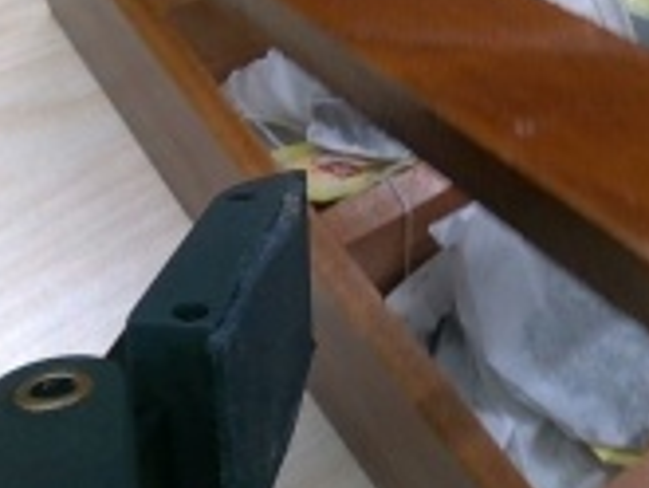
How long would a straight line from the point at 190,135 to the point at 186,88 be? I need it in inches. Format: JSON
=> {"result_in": 0.4}
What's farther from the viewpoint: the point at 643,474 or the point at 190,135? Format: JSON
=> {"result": "point at 190,135"}
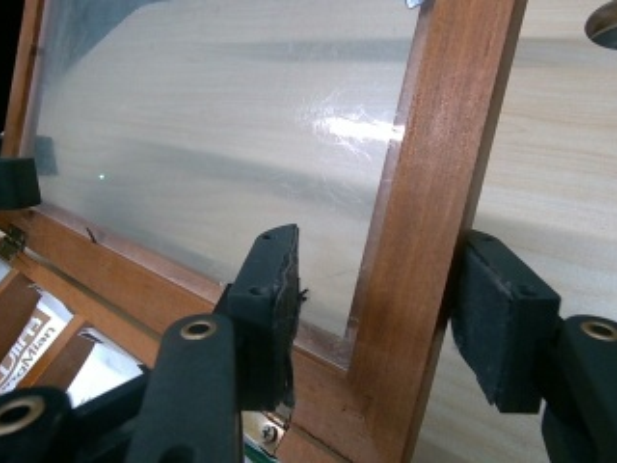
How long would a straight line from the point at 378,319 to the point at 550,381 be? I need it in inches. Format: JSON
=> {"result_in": 1.3}
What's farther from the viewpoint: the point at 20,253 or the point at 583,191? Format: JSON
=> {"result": "point at 20,253"}
